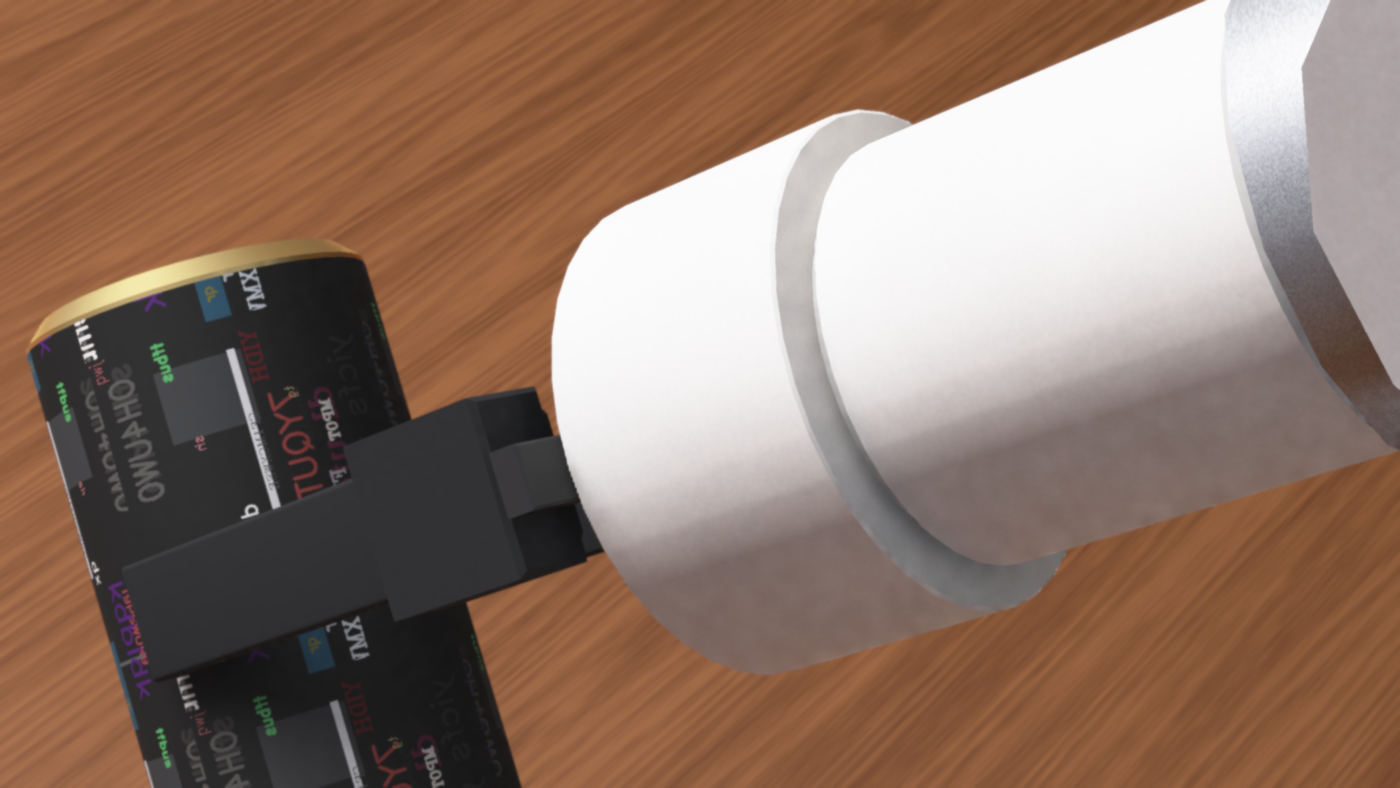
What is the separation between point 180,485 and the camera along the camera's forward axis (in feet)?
1.57

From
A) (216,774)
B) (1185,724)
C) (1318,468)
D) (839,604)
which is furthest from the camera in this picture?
(1185,724)

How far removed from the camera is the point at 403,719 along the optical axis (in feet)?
1.58

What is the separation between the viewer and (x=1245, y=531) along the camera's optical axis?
40.07 inches

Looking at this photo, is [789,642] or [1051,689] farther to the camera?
[1051,689]

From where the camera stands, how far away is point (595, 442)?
0.41 meters

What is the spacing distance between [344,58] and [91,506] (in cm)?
83.1

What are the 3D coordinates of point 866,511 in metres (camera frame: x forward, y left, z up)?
(0.392, -0.024, -0.017)

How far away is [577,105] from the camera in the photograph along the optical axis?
1.26 metres

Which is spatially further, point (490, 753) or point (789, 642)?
point (490, 753)

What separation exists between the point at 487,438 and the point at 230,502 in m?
0.09

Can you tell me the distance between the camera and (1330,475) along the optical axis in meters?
1.04

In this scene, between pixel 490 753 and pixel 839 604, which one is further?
pixel 490 753

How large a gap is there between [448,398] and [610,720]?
0.646ft

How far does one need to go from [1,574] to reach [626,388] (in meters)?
0.66

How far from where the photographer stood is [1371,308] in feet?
1.11

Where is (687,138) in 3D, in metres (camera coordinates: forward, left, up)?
(1.239, 0.006, 0.118)

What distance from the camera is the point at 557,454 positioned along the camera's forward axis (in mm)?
413

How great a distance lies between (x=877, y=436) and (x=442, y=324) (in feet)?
2.47

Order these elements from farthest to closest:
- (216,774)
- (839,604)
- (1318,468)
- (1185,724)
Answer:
(1185,724) → (216,774) → (839,604) → (1318,468)

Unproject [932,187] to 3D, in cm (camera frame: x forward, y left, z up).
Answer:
(38.5, -3.3, 3.0)

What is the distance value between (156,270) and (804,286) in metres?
0.14

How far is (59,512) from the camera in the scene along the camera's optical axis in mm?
1036
